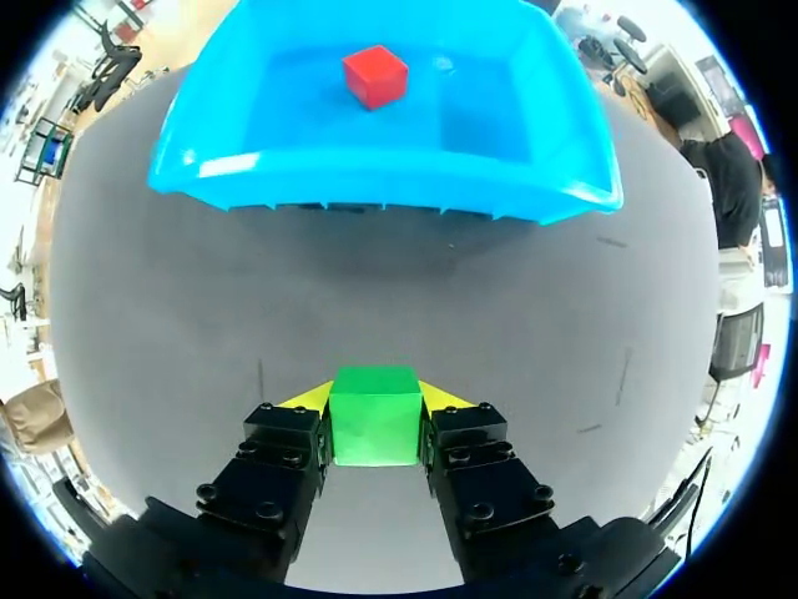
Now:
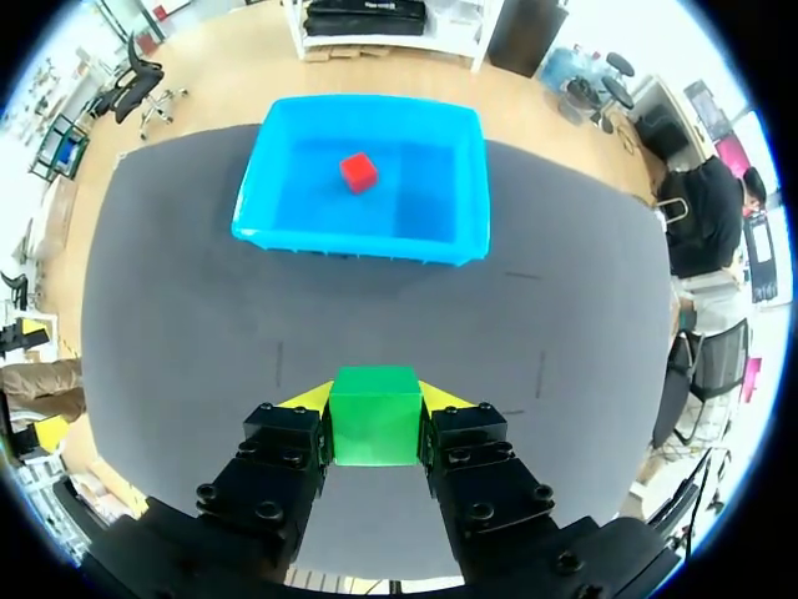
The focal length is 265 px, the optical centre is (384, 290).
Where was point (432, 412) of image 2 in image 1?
on the gripper
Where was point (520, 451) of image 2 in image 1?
[587, 470]
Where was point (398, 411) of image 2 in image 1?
moved
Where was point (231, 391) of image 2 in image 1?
[198, 427]
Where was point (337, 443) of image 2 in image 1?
on the gripper
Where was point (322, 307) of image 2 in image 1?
[319, 298]
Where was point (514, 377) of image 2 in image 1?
[598, 385]
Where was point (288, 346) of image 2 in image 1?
[268, 365]
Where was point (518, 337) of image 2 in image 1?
[607, 330]
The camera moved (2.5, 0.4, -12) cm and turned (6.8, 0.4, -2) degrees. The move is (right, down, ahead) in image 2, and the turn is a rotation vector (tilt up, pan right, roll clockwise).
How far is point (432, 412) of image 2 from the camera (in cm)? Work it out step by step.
In image 1: it moves with the camera, so can't triangulate
Depth ≈ 8.8 cm
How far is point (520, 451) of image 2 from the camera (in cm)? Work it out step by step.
In image 1: (587, 470)
Lens distortion: too large to triangulate
Depth ≈ 25.5 cm
